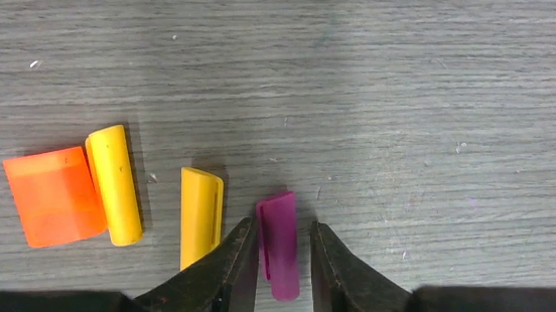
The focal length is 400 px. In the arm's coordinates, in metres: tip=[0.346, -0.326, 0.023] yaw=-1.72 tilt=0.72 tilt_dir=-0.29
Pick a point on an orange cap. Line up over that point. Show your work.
Orange cap: at (51, 185)
Where the gripper would land: (282, 230)
Error right in the image: about -0.078 m
Error up in the image: about 0.019 m
Image right, in the arm's axes = (cos(yaw), sin(yaw)) = (cos(-1.72), sin(-1.72)) = (-0.149, -0.989)
Image up, in the arm's axes = (-sin(yaw), cos(yaw)) = (0.989, -0.149)
Move = error right * image right + error up * image up = -0.078 * (-0.149, -0.989) + 0.019 * (0.989, -0.149) = (0.030, 0.074) m
New position = tip + move = (0.346, -0.326) + (0.030, 0.074) = (0.376, -0.252) m
Distance to move = sqrt(0.030^2 + 0.074^2) = 0.080 m
Lined up before the move (within 0.02 m)? 0.080 >= 0.02, so no
